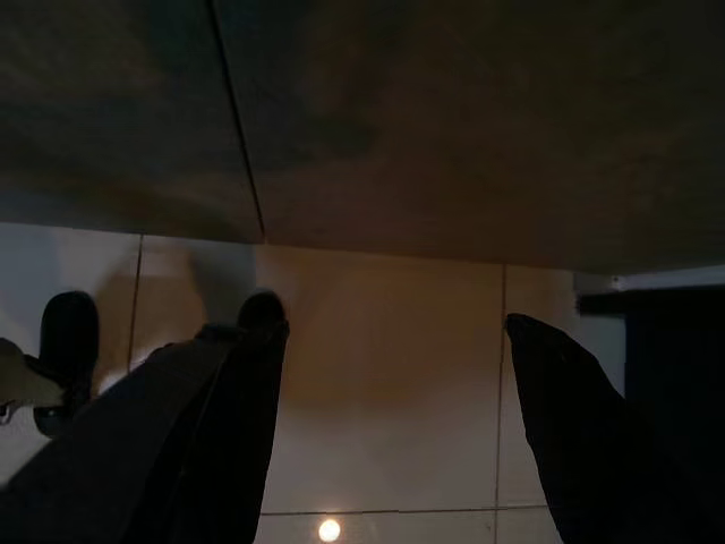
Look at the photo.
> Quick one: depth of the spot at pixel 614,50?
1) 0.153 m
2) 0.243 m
1) 0.153 m
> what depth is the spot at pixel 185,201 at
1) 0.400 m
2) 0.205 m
1) 0.400 m
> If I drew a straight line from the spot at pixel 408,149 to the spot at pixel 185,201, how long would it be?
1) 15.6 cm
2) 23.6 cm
2) 23.6 cm
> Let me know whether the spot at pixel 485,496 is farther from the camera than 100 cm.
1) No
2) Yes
1) No
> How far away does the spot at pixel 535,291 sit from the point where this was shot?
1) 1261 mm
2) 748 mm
2) 748 mm
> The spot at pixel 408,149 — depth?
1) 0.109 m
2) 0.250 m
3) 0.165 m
2) 0.250 m
